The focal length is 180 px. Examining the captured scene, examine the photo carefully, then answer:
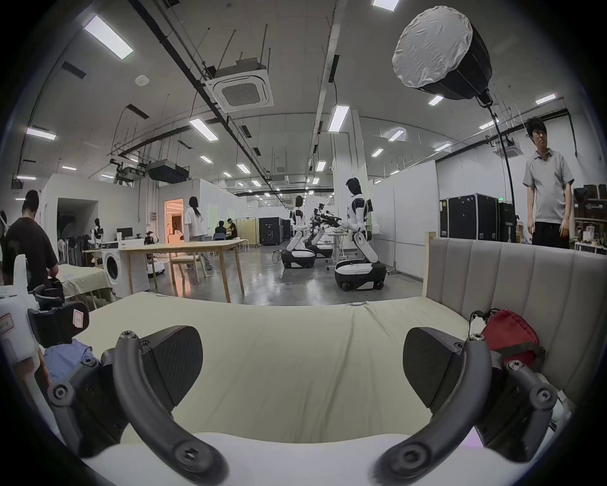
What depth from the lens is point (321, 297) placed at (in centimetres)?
219.5

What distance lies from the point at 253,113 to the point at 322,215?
5.603 m

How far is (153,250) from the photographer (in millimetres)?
1607

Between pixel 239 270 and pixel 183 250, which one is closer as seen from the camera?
pixel 183 250

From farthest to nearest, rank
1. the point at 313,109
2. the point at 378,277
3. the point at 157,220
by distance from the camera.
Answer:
the point at 157,220 → the point at 313,109 → the point at 378,277

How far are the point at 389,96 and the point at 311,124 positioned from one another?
3.187 m

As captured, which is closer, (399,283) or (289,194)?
(399,283)

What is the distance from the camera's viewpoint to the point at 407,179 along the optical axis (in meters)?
2.456

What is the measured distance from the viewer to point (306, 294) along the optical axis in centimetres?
231.9

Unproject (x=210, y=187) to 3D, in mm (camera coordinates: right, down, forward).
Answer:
(-4032, -2409, 6846)

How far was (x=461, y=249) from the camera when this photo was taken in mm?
585

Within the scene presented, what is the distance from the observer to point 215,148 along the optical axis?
7013mm

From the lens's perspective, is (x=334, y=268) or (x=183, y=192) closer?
(x=334, y=268)

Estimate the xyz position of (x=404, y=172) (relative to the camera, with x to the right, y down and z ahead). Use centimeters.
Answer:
(165.4, -115.9, 248.6)

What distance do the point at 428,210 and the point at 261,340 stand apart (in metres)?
2.579

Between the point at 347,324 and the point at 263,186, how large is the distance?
28.199 ft

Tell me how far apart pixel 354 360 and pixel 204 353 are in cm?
50.1

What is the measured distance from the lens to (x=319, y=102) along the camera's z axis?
12.265ft

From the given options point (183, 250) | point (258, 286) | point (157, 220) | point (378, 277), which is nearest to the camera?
point (183, 250)

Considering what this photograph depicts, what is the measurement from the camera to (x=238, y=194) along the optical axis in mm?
8139

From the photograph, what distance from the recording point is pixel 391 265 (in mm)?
3093

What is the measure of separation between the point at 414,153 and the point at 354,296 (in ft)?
27.387

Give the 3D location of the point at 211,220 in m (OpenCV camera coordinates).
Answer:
(-3.916, -0.961, 6.956)
